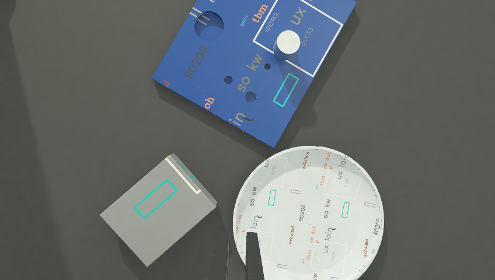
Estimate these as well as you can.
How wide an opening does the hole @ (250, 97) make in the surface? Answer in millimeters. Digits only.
12
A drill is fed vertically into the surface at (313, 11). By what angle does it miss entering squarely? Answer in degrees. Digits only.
0
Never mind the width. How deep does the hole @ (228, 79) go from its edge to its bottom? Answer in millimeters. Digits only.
5
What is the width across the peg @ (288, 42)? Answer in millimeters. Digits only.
22
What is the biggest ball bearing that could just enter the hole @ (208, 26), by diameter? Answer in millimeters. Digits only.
29
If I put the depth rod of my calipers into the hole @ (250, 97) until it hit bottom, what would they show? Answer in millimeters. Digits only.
4
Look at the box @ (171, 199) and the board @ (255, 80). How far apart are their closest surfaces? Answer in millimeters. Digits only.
54
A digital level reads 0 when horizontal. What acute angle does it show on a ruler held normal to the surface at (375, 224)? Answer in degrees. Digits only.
60
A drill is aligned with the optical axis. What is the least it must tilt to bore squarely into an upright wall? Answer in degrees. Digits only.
86
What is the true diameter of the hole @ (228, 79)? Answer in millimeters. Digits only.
8
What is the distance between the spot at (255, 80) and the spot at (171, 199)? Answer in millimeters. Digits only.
141
